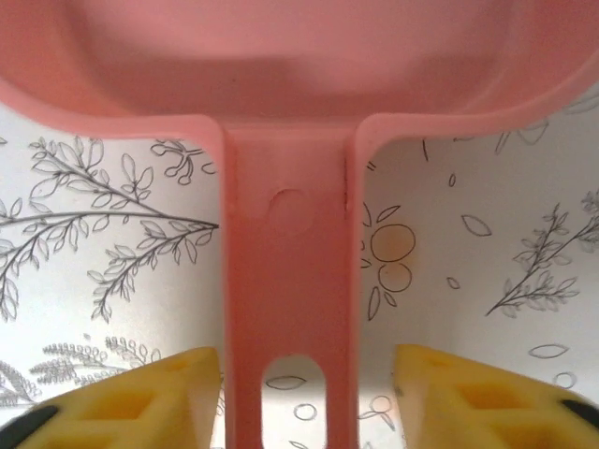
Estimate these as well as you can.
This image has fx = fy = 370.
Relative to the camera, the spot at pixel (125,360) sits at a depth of 11 centimetres.
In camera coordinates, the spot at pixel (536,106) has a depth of 7 centimetres.
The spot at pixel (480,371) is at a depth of 8 centimetres.
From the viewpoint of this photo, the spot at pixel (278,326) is 8 centimetres away.
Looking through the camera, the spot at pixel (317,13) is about 10 centimetres away.
